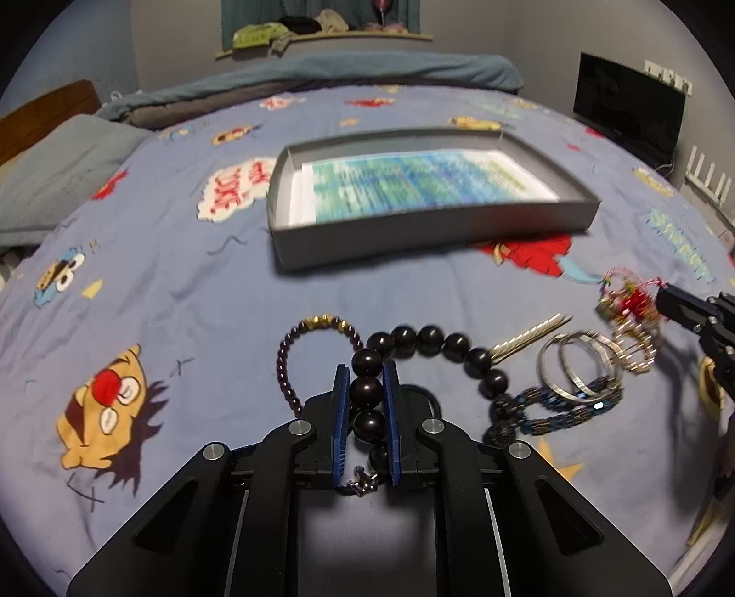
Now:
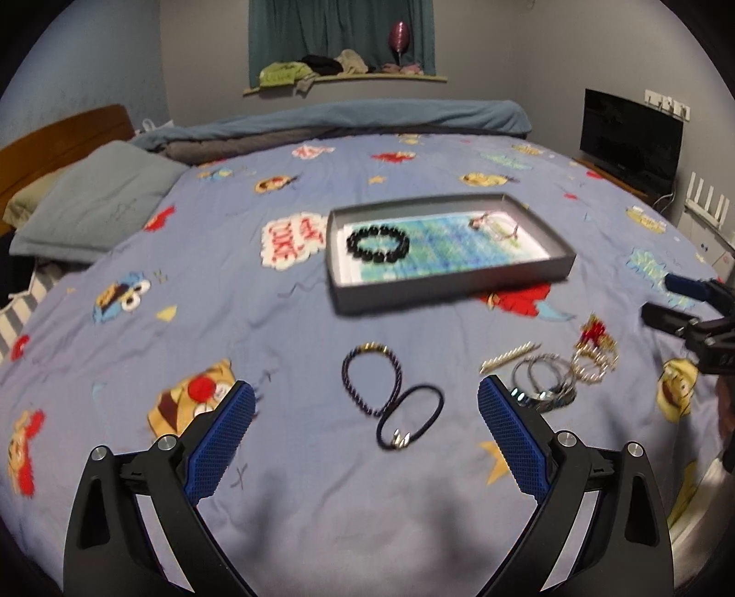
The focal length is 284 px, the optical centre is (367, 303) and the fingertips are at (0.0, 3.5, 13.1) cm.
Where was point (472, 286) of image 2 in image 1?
[470, 232]
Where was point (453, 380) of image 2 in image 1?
[451, 375]
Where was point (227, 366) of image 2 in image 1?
[134, 355]
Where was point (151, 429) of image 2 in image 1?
[61, 440]
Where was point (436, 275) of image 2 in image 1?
[416, 211]
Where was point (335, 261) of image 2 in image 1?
[283, 203]
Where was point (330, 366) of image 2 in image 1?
[262, 351]
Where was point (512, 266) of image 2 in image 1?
[521, 206]
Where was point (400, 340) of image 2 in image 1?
[367, 309]
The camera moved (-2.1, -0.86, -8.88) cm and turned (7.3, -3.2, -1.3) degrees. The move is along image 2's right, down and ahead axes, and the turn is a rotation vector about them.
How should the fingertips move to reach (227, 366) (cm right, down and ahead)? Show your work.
Match in image 1: (134, 355)
Lens distortion: too large to triangulate
Depth: about 23.4 cm
Right of the camera: about -13.0 cm
Down from the camera: about 5.8 cm
Offset = (right, down, depth) - fingertips = (-13.0, 5.8, 23.4) - (0.0, 3.5, 13.1) = (-13.0, 2.3, 10.3) cm
Would closing now pinch that exact spot? no
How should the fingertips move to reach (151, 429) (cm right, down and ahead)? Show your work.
Match in image 1: (61, 440)
Lens distortion: too large to triangulate
Depth: about 17.3 cm
Right of the camera: about -18.6 cm
Down from the camera: about 10.8 cm
Offset = (right, down, depth) - fingertips = (-18.6, 10.8, 17.3) - (0.0, 3.5, 13.1) = (-18.6, 7.3, 4.2) cm
Would closing now pinch that exact spot? no
